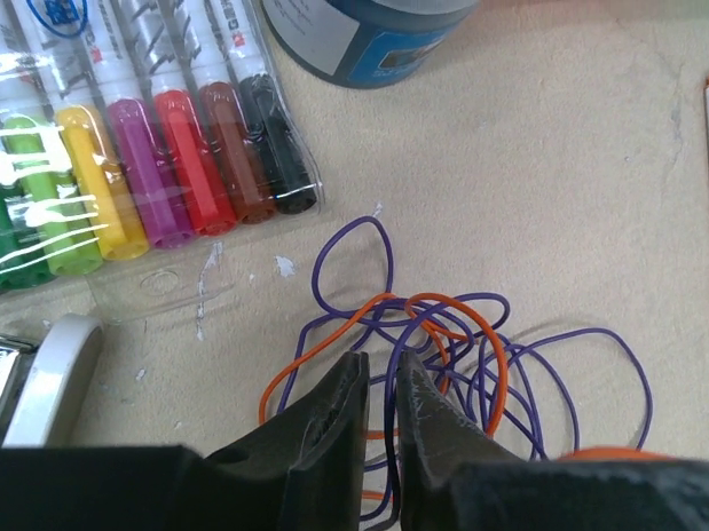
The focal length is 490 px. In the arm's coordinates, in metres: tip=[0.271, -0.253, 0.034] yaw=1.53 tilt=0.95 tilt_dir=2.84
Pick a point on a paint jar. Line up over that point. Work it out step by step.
Paint jar: at (362, 42)
Where the gripper would land: (362, 356)
Gap right in the image ≈ -0.011 m
Gap up in the image ≈ 0.091 m
Image right, in the arm's axes = (cos(yaw), sin(yaw)) = (cos(1.53), sin(1.53)) = (0.041, 0.999)
Image up, in the arm's axes = (-sin(yaw), cos(yaw)) = (-0.999, 0.041)
Move = gap right × image right + gap up × image up = -0.011 × (0.041, 0.999) + 0.091 × (-0.999, 0.041) = (-0.091, -0.007) m
New position = tip + move = (0.271, -0.253) + (-0.091, -0.007) = (0.180, -0.260) m
Length of the move = √((-0.091)² + (-0.007)²) = 0.091 m
Lined up to begin with (within 0.02 m)? 0.091 ≥ 0.02, so no
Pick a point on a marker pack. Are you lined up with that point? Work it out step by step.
Marker pack: at (112, 151)
Where the gripper would land: (362, 356)
Gap right in the image ≈ -0.075 m
Gap up in the image ≈ 0.058 m
Image right, in the arm's axes = (cos(yaw), sin(yaw)) = (cos(1.53), sin(1.53)) = (0.041, 0.999)
Image up, in the arm's axes = (-sin(yaw), cos(yaw)) = (-0.999, 0.041)
Move = gap right × image right + gap up × image up = -0.075 × (0.041, 0.999) + 0.058 × (-0.999, 0.041) = (-0.061, -0.073) m
New position = tip + move = (0.271, -0.253) + (-0.061, -0.073) = (0.210, -0.326) m
Length of the move = √((-0.061)² + (-0.073)²) = 0.095 m
Lined up (within 0.02 m)? 0.095 ≥ 0.02, so no
